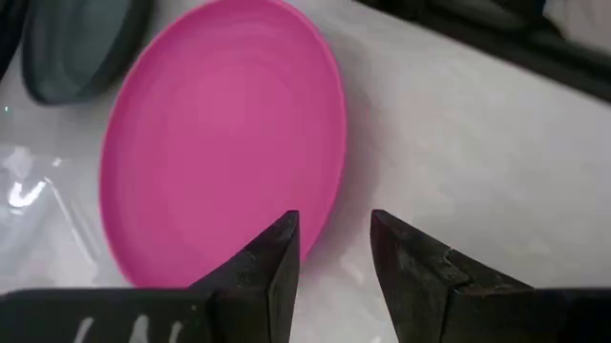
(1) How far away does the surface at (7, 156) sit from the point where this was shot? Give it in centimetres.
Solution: ~35.4 centimetres
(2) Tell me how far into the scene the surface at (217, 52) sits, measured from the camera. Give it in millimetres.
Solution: ~215 millimetres
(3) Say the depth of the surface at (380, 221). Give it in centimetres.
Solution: ~9.2 centimetres
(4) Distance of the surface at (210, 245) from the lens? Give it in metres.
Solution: ~0.186 metres
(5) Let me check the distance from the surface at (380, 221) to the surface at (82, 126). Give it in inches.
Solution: ~12.5 inches
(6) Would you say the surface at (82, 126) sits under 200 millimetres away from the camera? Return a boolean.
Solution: false
